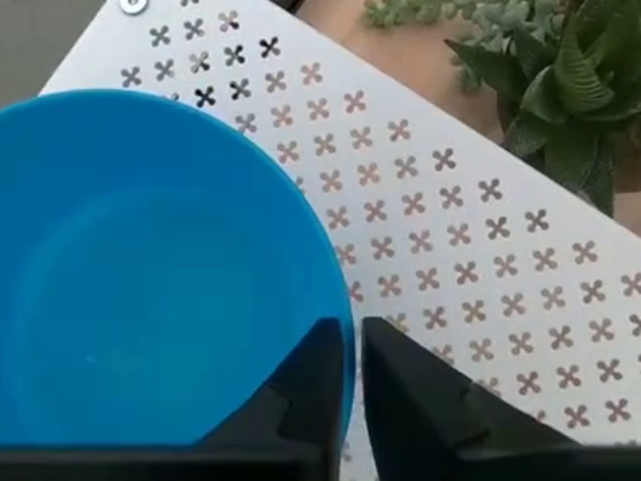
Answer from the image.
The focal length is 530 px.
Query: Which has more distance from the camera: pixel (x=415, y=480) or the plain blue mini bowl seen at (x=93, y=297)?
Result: The plain blue mini bowl seen at (x=93, y=297).
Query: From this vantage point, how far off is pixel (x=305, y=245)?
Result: 0.123 m.
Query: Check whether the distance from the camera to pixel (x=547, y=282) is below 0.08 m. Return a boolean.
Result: False
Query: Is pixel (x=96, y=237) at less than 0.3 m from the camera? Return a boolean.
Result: True
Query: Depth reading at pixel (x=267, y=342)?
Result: 0.141 m.
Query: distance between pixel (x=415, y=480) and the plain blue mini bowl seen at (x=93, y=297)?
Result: 0.109 m.
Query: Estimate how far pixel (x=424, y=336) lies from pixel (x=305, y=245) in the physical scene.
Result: 0.050 m.
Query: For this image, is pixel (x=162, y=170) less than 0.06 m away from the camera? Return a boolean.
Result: False
